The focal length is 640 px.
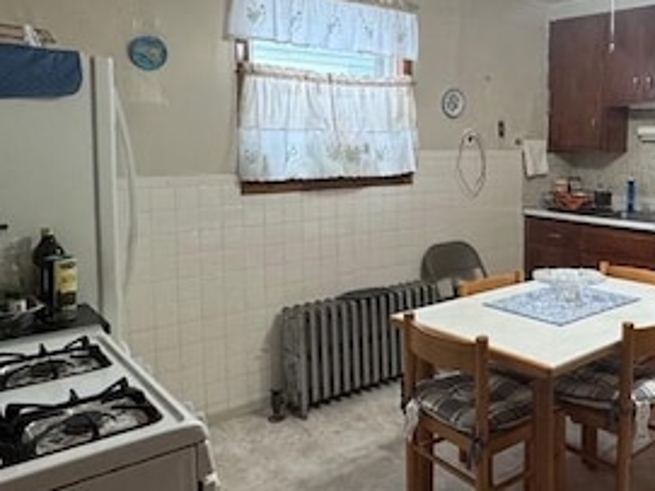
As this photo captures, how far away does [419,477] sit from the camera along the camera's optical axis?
2.42m

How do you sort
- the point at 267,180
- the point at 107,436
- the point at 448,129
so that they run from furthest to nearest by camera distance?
the point at 448,129, the point at 267,180, the point at 107,436

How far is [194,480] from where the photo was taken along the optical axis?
4.21 feet

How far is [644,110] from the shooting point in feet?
13.6

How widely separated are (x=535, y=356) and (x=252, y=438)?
1.75 m

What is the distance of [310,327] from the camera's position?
347cm

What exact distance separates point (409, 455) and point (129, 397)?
127 cm

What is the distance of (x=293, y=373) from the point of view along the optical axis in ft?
11.4

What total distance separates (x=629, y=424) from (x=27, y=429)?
177 cm

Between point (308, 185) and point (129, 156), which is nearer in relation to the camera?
point (129, 156)

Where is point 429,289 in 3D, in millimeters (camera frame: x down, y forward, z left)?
(255, 3853, -647)

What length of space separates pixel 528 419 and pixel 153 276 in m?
1.88

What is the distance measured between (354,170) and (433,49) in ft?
3.26

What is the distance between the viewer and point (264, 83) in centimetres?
333

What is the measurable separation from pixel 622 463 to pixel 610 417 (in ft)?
0.52

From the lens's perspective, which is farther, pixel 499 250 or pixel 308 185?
pixel 499 250

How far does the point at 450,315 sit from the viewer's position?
241 cm

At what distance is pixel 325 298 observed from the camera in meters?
3.69

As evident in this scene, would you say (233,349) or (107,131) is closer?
(107,131)

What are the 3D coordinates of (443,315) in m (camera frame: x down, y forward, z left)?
(0.26, 2.41, -0.46)

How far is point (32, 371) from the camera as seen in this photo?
1656 mm

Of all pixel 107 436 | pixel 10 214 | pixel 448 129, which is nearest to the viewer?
pixel 107 436

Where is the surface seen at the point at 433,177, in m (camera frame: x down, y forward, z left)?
(-0.44, 4.02, -0.71)
